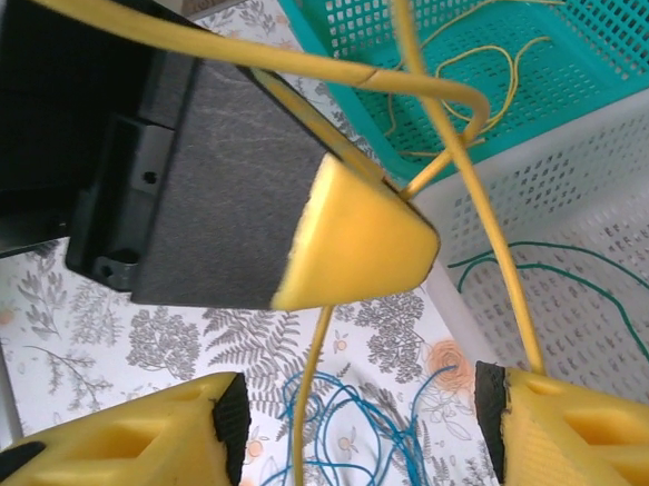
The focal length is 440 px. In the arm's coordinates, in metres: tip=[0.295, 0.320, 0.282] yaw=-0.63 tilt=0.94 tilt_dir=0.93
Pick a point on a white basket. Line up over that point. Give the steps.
White basket: pixel (615, 184)
Going straight down, the gripper lands at: (359, 443)
Gap right in the image ≈ 0.246 m
Gap up in the image ≈ 0.215 m
Image right, in the arm's axes = (cos(yaw), sin(yaw)) = (cos(-0.63), sin(-0.63)) = (0.808, -0.589)
Image up, in the arm's axes = (-sin(yaw), cos(yaw)) = (0.589, 0.808)
Move = gap right × image right + gap up × image up = 0.246 × (0.808, -0.589) + 0.215 × (0.589, 0.808) = (0.325, 0.029) m
New position = tip + move = (0.295, 0.320) + (0.325, 0.029) = (0.620, 0.349) m
Length of the move = √(0.325² + 0.029²) = 0.326 m
Already lined up (within 0.02 m)? 0.326 ≥ 0.02, so no
